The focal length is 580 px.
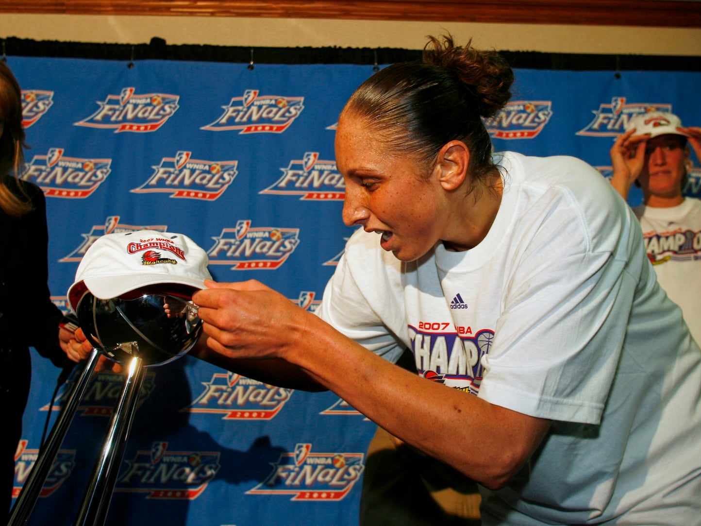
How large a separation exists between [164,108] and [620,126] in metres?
1.85

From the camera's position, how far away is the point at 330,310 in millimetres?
1340

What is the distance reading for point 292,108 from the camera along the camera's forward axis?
232 centimetres

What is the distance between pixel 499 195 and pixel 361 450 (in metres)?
1.36

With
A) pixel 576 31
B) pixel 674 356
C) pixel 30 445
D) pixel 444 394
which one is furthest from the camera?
pixel 576 31

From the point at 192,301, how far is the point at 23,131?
3.30ft

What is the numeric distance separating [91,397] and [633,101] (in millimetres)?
2453

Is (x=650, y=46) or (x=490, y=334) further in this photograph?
(x=650, y=46)

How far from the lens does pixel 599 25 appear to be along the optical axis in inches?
103

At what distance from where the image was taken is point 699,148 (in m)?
2.24

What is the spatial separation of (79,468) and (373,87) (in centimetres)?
186

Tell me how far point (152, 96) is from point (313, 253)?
897 millimetres

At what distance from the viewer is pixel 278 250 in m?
2.26

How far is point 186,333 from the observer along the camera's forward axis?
1.13 meters

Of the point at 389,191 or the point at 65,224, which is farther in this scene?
the point at 65,224

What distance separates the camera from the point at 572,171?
1025 mm

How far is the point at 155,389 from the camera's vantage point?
2.20m

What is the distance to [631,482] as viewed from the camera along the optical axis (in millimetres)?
1051

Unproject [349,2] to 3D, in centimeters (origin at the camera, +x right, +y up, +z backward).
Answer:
(0, 116, -258)

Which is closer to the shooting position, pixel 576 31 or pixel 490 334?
pixel 490 334

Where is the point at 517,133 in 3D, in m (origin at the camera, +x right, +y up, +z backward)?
(0.68, 0.53, -2.34)

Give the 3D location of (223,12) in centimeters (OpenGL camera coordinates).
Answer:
(-55, 109, -255)

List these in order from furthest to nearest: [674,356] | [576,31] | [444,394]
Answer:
[576,31] → [674,356] → [444,394]
